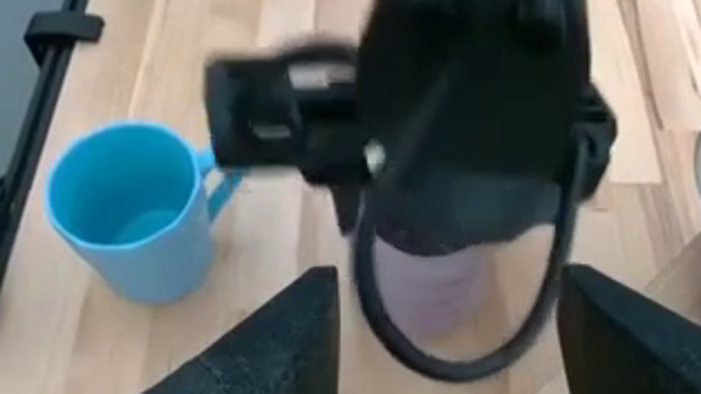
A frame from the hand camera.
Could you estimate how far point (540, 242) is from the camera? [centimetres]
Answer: 51.2 centimetres
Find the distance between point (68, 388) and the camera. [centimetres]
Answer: 45.9 centimetres
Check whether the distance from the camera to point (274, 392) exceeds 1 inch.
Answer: yes
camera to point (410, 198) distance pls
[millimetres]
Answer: 232 millimetres
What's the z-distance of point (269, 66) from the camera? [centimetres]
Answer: 28.9 centimetres
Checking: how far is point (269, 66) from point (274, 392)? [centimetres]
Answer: 23.4 centimetres
